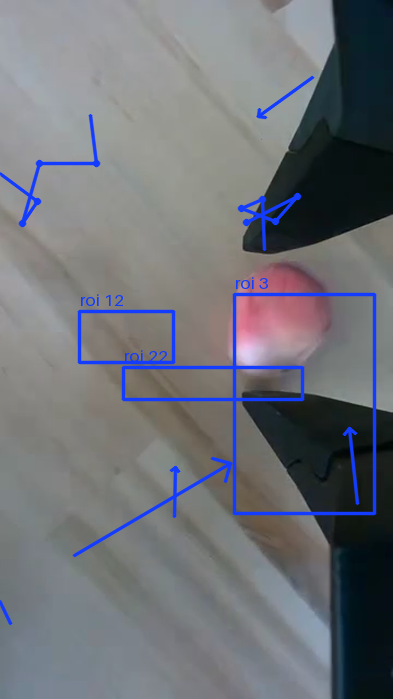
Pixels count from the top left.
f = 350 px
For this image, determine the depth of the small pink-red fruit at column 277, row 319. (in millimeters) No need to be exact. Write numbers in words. Ninety-six millimetres.
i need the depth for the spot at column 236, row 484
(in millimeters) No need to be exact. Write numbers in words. One hundred three millimetres.
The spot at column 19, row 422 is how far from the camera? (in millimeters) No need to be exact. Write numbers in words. Ninety-seven millimetres.
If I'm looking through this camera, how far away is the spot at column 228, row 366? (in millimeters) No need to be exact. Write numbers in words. One hundred nine millimetres.
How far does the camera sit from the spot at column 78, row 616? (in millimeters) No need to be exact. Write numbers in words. Ninety-two millimetres.
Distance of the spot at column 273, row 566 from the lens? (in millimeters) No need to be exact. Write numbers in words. One hundred one millimetres.
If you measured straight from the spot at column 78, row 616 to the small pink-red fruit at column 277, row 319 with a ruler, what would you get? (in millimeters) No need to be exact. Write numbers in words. Ninety-five millimetres.
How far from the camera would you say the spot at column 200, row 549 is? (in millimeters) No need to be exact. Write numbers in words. Ninety-nine millimetres.
